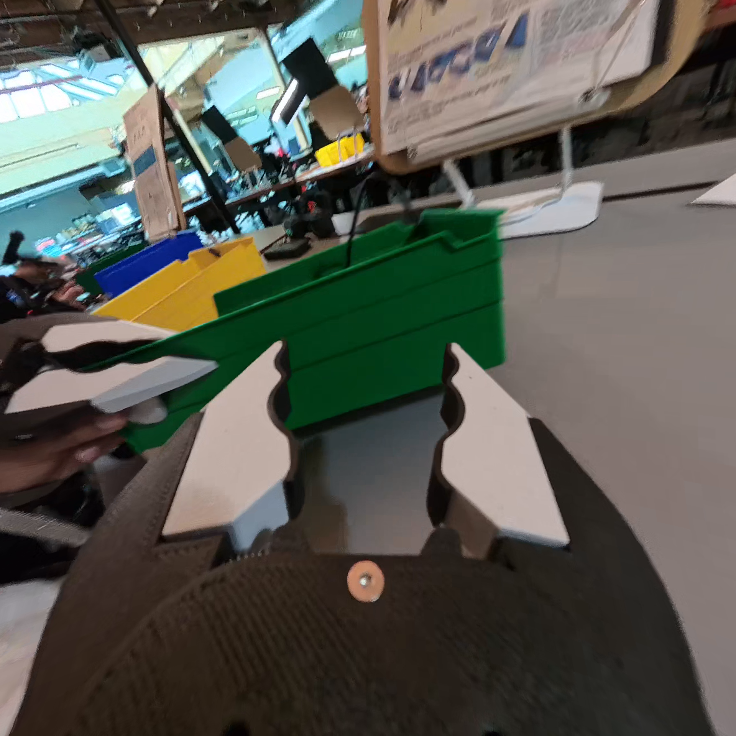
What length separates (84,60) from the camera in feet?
14.175

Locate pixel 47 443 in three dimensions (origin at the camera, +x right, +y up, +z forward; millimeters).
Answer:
(-198, -47, 191)

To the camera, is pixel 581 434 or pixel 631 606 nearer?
pixel 631 606

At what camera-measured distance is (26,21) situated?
404.5cm

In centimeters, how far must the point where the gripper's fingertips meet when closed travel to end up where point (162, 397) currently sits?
15.5

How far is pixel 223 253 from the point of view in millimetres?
615

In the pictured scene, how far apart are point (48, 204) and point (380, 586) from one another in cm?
738.9

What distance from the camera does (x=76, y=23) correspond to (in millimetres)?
4263

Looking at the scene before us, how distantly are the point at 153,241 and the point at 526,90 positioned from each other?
4.401 ft

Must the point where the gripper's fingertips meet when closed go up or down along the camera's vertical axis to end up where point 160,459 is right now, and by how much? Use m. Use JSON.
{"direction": "down", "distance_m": 0.037}

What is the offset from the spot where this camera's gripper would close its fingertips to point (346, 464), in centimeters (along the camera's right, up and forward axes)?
(-1.7, -9.2, 9.5)

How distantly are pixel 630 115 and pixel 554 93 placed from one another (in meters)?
4.074

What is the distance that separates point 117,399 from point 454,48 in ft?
1.614

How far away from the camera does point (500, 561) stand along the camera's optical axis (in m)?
0.063

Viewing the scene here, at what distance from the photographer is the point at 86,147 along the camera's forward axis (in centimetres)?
485.8

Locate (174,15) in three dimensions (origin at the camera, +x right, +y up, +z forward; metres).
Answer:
(-3.120, 5.681, 4.982)

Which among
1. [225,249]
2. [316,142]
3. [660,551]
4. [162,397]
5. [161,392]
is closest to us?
[660,551]

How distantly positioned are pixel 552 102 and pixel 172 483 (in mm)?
455

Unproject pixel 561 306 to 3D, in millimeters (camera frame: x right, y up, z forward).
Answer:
(189, 60, 301)

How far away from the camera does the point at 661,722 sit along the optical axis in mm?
39

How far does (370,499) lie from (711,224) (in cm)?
43.6

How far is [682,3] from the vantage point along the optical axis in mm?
264

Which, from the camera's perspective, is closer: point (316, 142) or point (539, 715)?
point (539, 715)

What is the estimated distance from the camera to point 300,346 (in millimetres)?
197

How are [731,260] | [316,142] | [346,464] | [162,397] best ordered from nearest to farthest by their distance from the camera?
[162,397] → [346,464] → [731,260] → [316,142]

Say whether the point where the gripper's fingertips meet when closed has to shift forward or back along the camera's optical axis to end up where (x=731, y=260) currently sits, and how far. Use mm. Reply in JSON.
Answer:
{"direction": "forward", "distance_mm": 119}

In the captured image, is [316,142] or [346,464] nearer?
[346,464]
